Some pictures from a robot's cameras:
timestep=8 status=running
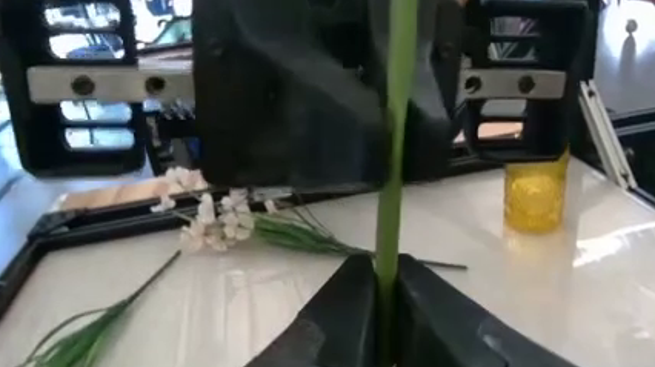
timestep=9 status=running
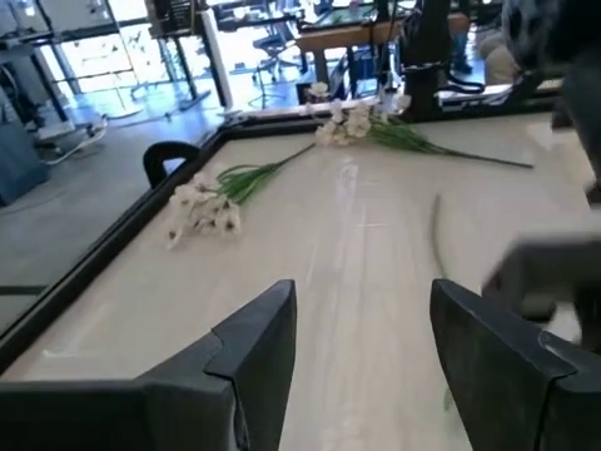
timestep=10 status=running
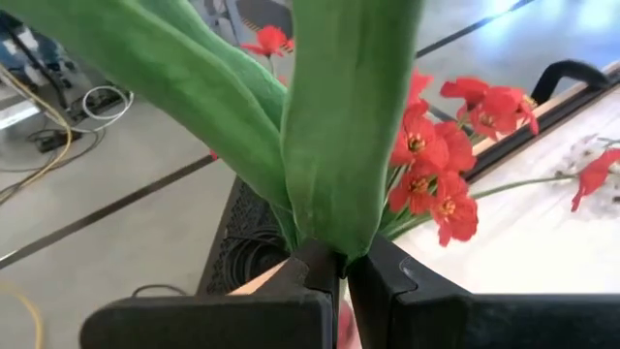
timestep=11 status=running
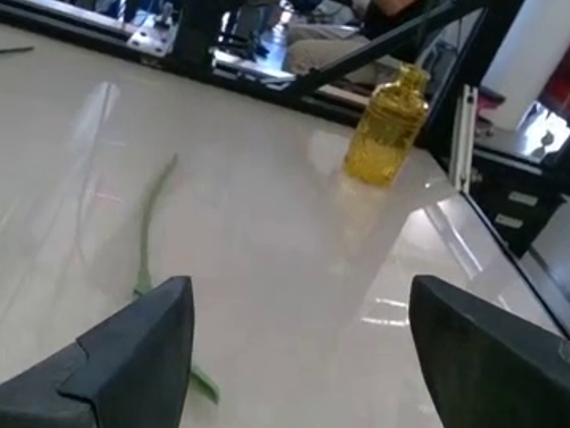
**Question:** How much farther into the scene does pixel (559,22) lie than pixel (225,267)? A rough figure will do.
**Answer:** 3326 millimeters

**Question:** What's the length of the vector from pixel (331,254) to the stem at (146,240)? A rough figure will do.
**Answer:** 160 millimeters

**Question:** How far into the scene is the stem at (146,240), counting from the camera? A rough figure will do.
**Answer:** 369 millimeters

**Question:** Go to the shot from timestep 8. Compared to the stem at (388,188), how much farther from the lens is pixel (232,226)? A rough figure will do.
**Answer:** 504 millimeters

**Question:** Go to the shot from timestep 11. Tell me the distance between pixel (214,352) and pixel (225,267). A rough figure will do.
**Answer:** 84 millimeters

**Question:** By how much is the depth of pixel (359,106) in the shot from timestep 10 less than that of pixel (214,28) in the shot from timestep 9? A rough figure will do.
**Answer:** 3660 millimeters

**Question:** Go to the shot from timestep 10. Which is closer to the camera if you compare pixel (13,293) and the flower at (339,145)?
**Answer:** The flower at (339,145)

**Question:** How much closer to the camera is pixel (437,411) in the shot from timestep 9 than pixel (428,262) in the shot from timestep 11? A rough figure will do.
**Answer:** 238 millimeters

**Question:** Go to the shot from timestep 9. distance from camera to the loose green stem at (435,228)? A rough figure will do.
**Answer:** 421 millimeters

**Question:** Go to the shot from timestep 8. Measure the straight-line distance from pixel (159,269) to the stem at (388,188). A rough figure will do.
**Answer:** 533 millimeters

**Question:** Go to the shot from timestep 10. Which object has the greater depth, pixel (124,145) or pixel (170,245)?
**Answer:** Pixel (124,145)

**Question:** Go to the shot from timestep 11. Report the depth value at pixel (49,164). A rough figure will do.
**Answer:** 407 millimeters

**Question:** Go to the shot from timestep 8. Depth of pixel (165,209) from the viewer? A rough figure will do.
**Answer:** 682 millimeters

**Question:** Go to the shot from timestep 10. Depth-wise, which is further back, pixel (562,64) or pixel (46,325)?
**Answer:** Pixel (46,325)

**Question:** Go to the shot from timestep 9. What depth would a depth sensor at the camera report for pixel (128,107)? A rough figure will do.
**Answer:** 4582 millimeters

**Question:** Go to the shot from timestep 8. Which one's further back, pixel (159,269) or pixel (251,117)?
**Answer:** Pixel (159,269)

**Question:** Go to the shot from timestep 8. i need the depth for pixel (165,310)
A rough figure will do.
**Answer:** 512 millimeters

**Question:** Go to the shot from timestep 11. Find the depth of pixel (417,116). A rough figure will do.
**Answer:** 558 millimeters

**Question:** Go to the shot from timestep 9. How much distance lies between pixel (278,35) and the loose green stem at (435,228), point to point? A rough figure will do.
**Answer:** 3976 millimeters

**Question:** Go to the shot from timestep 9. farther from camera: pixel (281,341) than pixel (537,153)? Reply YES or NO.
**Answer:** NO

